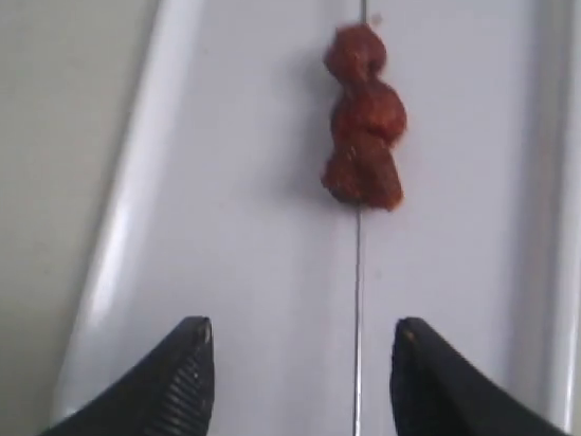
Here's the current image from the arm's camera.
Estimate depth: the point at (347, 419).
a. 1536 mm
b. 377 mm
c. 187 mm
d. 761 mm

c

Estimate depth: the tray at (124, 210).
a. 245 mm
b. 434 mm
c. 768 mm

a

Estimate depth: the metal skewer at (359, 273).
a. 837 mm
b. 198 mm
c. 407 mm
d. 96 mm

b

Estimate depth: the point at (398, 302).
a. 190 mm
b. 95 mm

a

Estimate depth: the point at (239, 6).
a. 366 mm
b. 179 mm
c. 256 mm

c

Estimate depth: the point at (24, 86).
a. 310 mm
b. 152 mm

a

